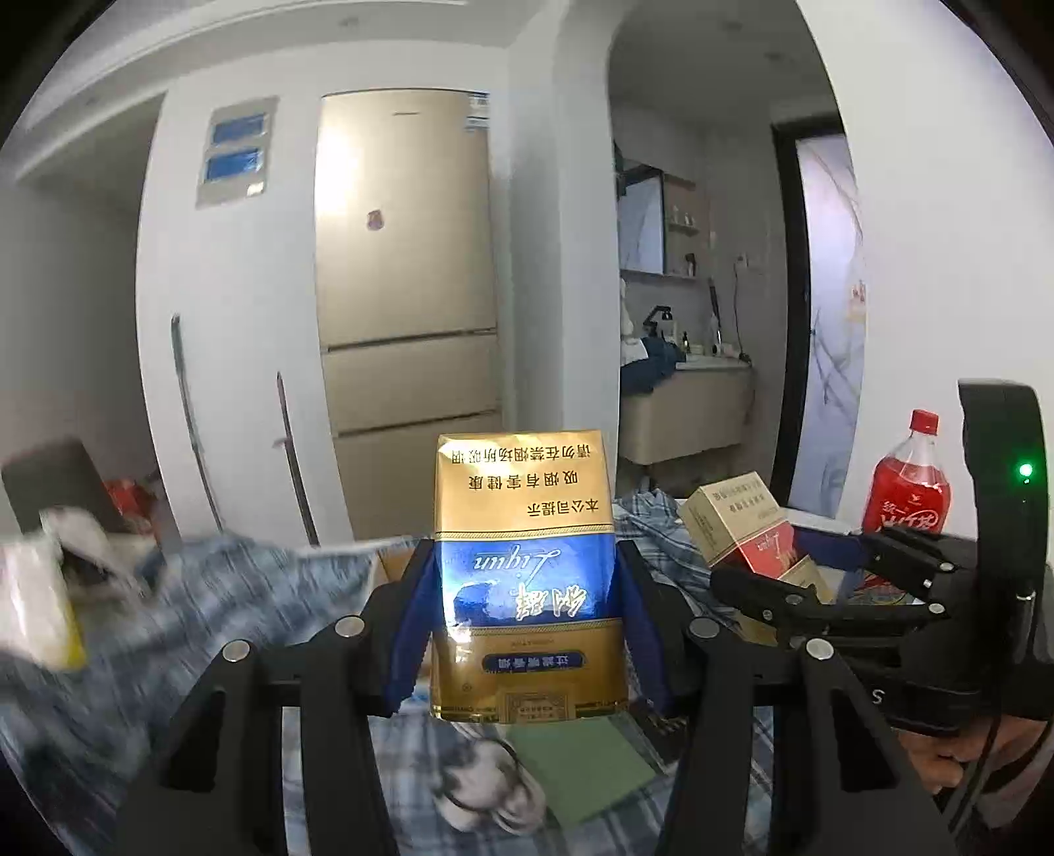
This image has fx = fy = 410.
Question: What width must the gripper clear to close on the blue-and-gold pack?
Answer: About 0.049 m

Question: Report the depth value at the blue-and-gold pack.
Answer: About 0.107 m

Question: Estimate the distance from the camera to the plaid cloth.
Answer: About 0.316 m

